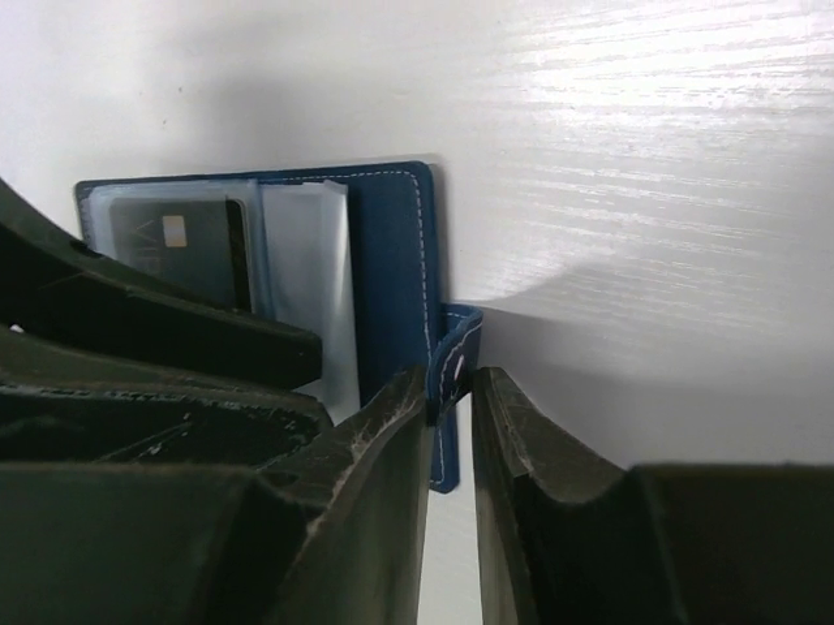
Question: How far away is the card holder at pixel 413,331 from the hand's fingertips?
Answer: approx. 1.0 inches

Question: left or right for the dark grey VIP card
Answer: left

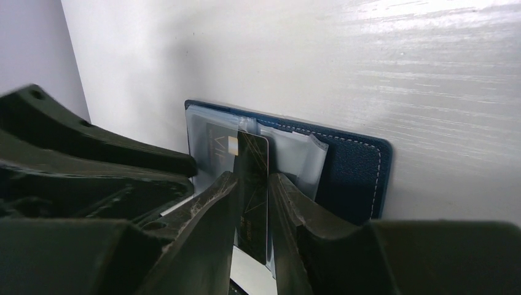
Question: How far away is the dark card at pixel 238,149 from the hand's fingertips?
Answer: approx. 1.0 inches

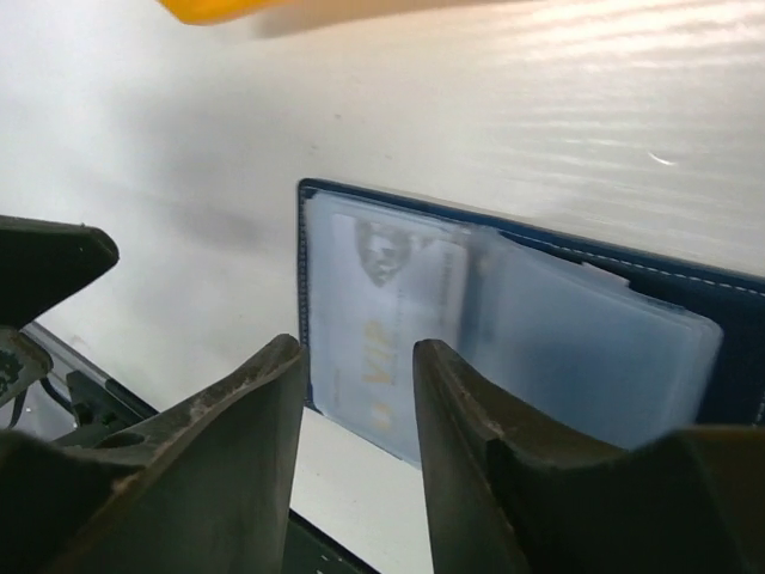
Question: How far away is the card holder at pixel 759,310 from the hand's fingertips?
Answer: approx. 3.9 inches

